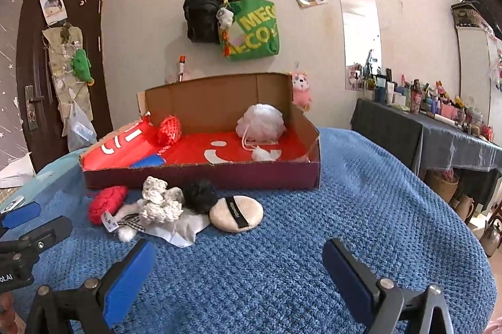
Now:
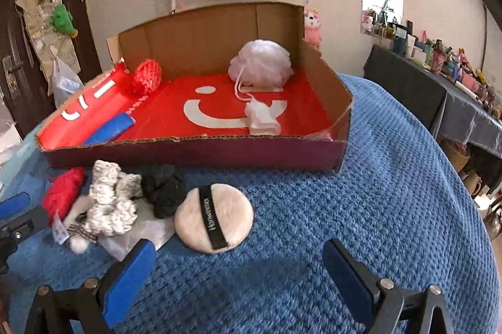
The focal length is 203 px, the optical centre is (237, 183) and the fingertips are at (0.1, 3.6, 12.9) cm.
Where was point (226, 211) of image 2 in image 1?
[245, 207]
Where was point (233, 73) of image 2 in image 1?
[240, 131]
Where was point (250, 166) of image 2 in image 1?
[258, 187]
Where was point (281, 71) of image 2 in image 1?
[277, 128]
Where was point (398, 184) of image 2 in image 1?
[366, 191]
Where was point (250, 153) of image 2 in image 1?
[257, 175]
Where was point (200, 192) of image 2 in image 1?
[226, 199]
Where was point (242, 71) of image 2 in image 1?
[247, 129]
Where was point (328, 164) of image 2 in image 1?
[310, 182]
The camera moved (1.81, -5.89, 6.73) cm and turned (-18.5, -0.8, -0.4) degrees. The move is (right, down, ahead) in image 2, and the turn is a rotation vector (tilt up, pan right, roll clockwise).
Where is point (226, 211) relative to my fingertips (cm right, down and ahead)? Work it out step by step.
In image 1: (245, 207)
Lens distortion: small
Without the rotation = (245, 207) rotated by (18.5, 0.8, 0.4) degrees = (248, 141)
Shift in y = 141 − 211 = -70 px
Pixels from centre = 141 − 183 = -42 px
Depth = (focal length × move down − pixels from centre × move ahead) / shift = (203 × (-5.89) − (-42) × 6.73) / (-70) = (-1195.67 − (-282.66)) / (-70) = -913.01 / (-70) = 13.0 cm
Right of the camera = (x − centre x) × depth / focal length = (226 − 237) × 13.0 / 203 = -0.7 cm
Down from the camera = (y − centre y) × depth / focal length = (211 − 183) × 13.0 / 203 = 1.8 cm
Offset = (right, down, depth) − fingertips = (-0.7, 1.8, 13.0) − (0.1, 3.6, 12.9) = (-0.8, -1.8, 0.1) cm
Between the fingers? maybe
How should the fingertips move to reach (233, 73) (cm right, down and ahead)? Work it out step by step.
In image 1: (240, 131)
Lens distortion: too large to triangulate
Depth ≈ 28.0 cm
Right of the camera ≈ -0.7 cm
Down from the camera ≈ -16.9 cm
Offset = (right, down, depth) − fingertips = (-0.7, -16.9, 28.0) − (0.1, 3.6, 12.9) = (-0.8, -20.5, 15.1) cm
Between the fingers? no
